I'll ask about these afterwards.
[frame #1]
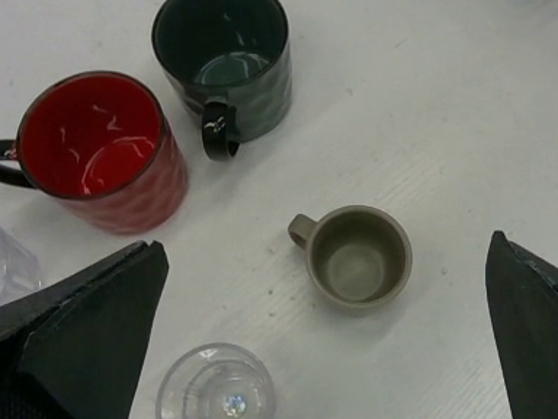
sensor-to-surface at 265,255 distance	411 mm
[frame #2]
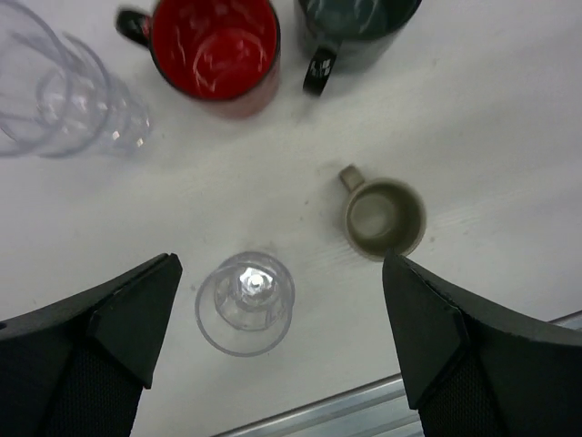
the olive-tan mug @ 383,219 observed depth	324 mm
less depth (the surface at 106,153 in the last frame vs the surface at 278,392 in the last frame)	the surface at 106,153 in the last frame
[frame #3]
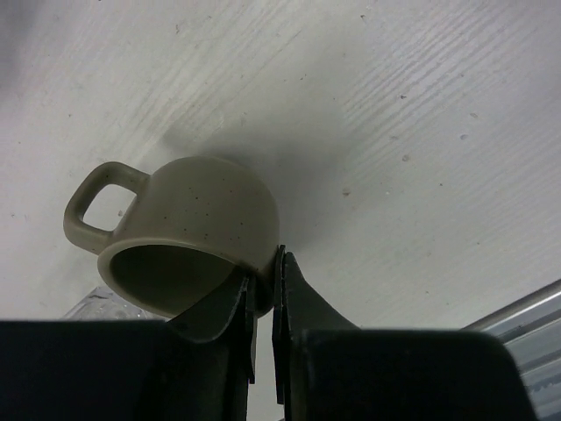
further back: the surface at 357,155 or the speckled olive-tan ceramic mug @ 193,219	the surface at 357,155
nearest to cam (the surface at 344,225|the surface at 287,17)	the surface at 287,17
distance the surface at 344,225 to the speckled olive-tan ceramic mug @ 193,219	93 mm
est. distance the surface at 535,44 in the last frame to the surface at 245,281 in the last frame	145 mm
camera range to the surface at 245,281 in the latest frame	109 mm
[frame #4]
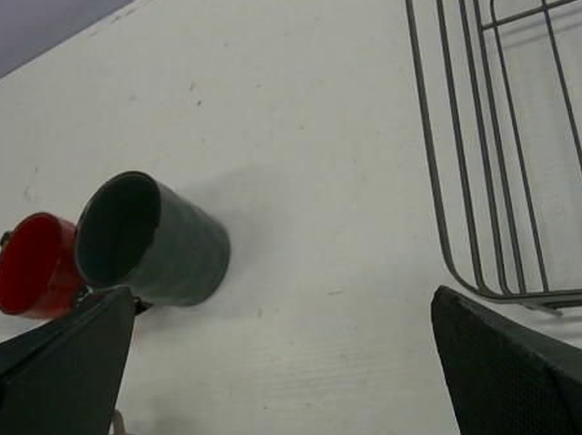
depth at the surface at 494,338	108 mm
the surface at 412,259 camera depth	335 mm
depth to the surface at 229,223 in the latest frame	425 mm
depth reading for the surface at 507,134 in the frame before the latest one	152 mm
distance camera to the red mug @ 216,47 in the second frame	297 mm
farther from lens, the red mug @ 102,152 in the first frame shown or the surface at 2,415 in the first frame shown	the red mug @ 102,152 in the first frame shown
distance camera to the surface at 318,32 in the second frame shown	246 mm
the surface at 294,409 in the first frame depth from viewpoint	375 mm
